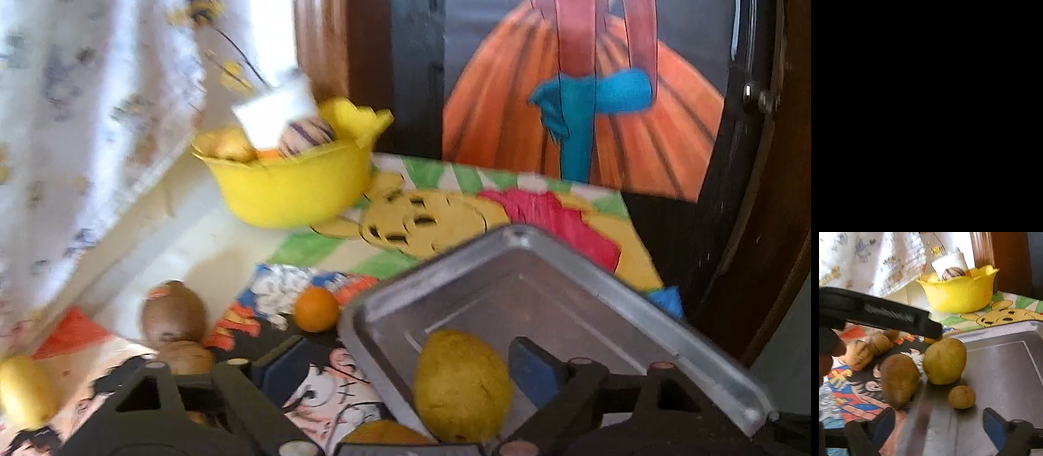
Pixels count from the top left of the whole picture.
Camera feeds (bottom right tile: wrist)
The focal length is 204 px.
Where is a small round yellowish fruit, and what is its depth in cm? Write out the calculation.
Location: (961, 396)
Endpoints: (948, 401), (975, 393)
Size in the image = √((975 - 948)² + (401 - 393)²) = 28 px
Actual size ≈ 3.0 cm
Depth = focal length × actual size / size in the image = 204 × 3.0 / 28 = 21.9 cm
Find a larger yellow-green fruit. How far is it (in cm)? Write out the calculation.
Location: (945, 361)
Endpoints: (944, 338), (944, 384)
Size in the image = 384 - 338 = 46 px
Actual size ≈ 6.2 cm
Depth = focal length × actual size / size in the image = 204 × 6.2 / 46 = 27.5 cm
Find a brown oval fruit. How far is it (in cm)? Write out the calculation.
Location: (900, 380)
Endpoints: (881, 385), (919, 377)
Size in the image = √((919 - 881)² + (385 - 377)²) = 39 px
Actual size ≈ 4.9 cm
Depth = focal length × actual size / size in the image = 204 × 4.9 / 39 = 25.6 cm
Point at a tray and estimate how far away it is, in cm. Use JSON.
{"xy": [1032, 370], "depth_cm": 24.5}
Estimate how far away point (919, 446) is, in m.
0.187
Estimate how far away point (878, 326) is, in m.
0.138
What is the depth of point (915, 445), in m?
0.187
